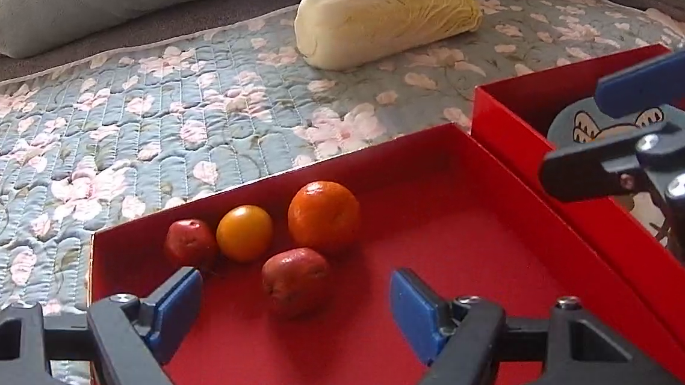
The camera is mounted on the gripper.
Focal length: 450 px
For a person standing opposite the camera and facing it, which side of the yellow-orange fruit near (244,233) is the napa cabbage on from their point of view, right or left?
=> Left.
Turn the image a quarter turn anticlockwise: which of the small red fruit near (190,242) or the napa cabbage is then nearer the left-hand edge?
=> The napa cabbage.
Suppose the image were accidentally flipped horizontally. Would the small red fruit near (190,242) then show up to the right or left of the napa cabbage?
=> Right.
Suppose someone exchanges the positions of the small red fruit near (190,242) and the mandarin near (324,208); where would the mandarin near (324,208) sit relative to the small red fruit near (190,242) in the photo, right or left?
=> Left.
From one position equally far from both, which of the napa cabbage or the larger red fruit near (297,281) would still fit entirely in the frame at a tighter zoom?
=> The larger red fruit.
